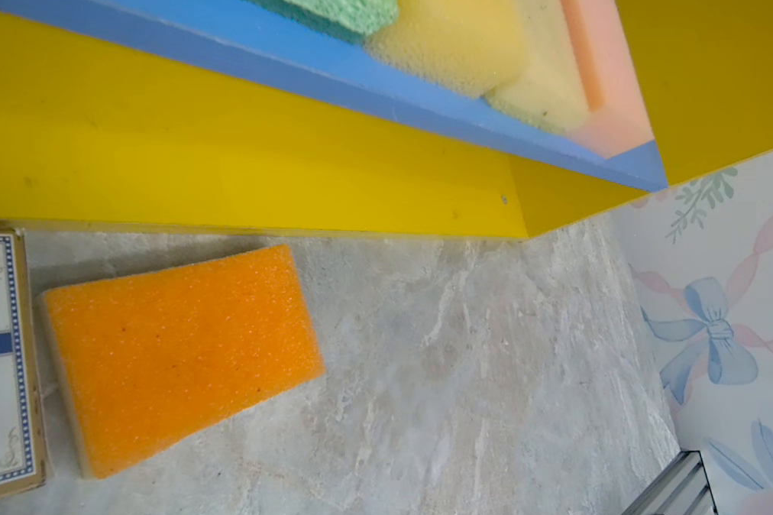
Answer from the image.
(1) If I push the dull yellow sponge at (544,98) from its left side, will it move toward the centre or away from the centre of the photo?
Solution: Away from the centre
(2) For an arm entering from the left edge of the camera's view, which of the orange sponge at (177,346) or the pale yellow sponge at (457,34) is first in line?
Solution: The orange sponge
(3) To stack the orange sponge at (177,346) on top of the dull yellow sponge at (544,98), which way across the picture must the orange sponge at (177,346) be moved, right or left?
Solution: Right
